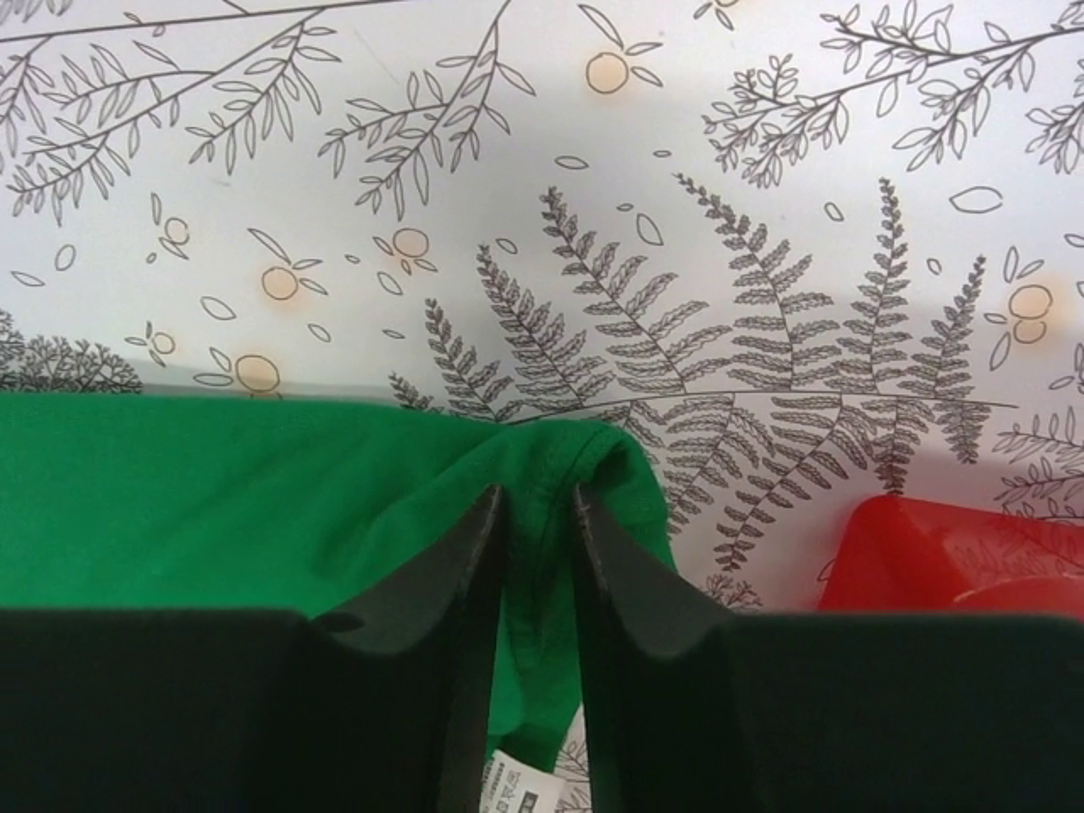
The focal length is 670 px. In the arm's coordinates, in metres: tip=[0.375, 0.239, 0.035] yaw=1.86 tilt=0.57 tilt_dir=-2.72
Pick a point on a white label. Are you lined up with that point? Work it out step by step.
White label: at (514, 788)
Going straight down, the gripper lands at: (537, 493)
Offset right in the image ~ -0.007 m
Offset up in the image ~ -0.095 m
Image right, in the arm's axes = (cos(yaw), sin(yaw)) = (cos(1.86), sin(1.86)) = (-0.285, 0.958)
Image up, in the arm's axes = (-sin(yaw), cos(yaw)) = (-0.958, -0.285)
Move = offset right * image right + offset up * image up = -0.007 * (-0.285, 0.958) + (-0.095) * (-0.958, -0.285) = (0.093, 0.020) m
Target = tip + move = (0.375, 0.239) + (0.093, 0.020) = (0.468, 0.259) m
Distance to move = sqrt(0.093**2 + 0.020**2) = 0.095 m
Lined up (within 0.02 m)? 0.095 >= 0.02, so no
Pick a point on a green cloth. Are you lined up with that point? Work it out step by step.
Green cloth: at (141, 500)
Going straight down, the gripper lands at: (537, 493)
Offset right in the image ~ -0.105 m
Offset up in the image ~ -0.010 m
Image right, in the arm's axes = (cos(yaw), sin(yaw)) = (cos(1.86), sin(1.86)) = (-0.285, 0.958)
Image up, in the arm's axes = (-sin(yaw), cos(yaw)) = (-0.958, -0.285)
Move = offset right * image right + offset up * image up = -0.105 * (-0.285, 0.958) + (-0.010) * (-0.958, -0.285) = (0.040, -0.098) m
Target = tip + move = (0.375, 0.239) + (0.040, -0.098) = (0.415, 0.141) m
Distance to move = sqrt(0.040**2 + (-0.098)**2) = 0.106 m
Lined up (within 0.02 m)? 0.106 >= 0.02, so no
